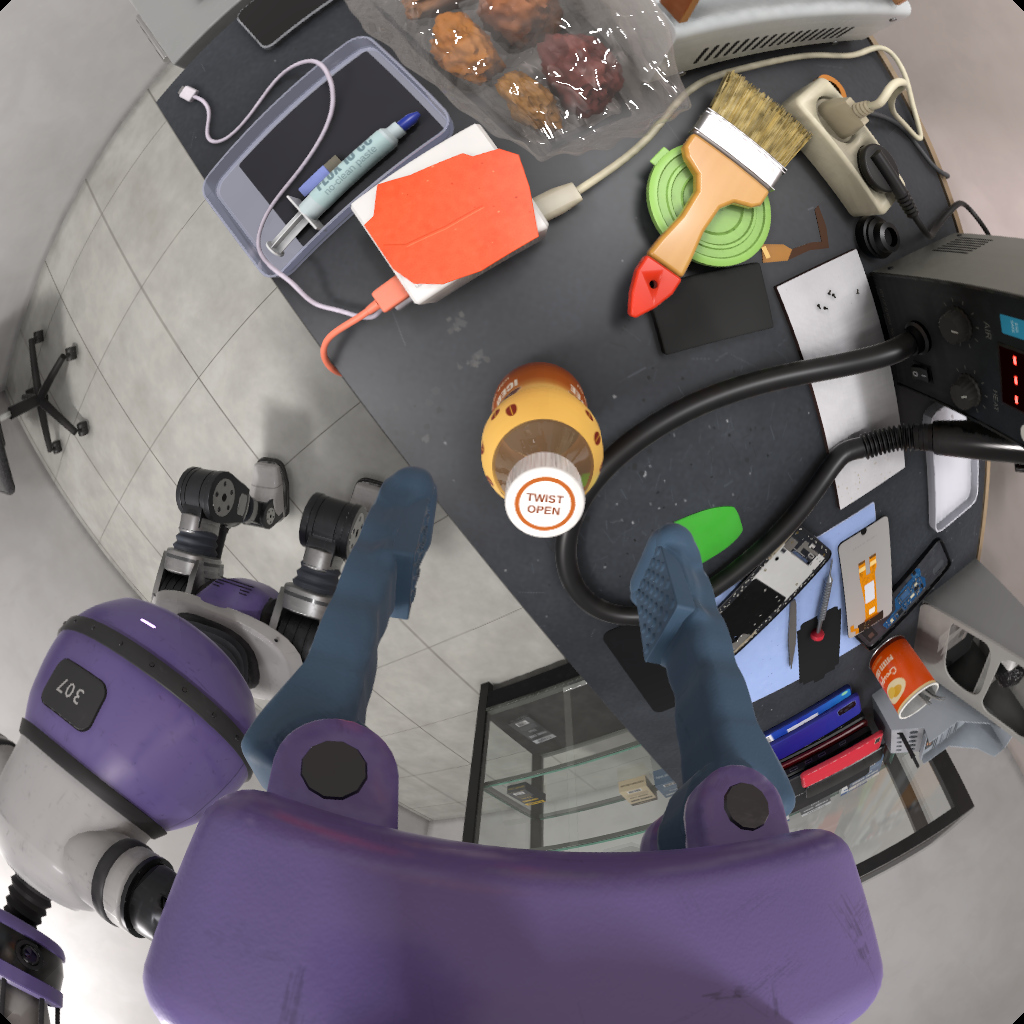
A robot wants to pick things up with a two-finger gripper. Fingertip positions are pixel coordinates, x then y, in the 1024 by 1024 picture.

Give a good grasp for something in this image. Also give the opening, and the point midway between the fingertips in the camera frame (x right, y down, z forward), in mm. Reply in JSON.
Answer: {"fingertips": [[672, 127], [748, 218]], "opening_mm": 81, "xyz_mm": [133, -226, 202]}

